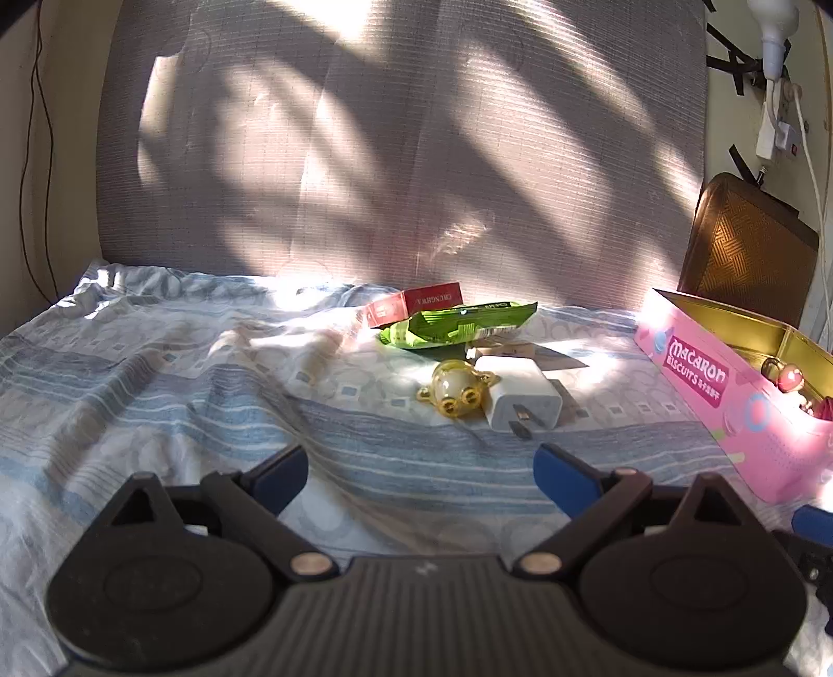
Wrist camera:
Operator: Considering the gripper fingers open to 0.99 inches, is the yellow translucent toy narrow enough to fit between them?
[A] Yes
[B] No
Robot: [B] No
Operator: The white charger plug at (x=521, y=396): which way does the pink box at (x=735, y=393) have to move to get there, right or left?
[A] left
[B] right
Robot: [A] left
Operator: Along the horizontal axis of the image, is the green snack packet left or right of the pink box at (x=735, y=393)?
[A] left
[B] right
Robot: [A] left
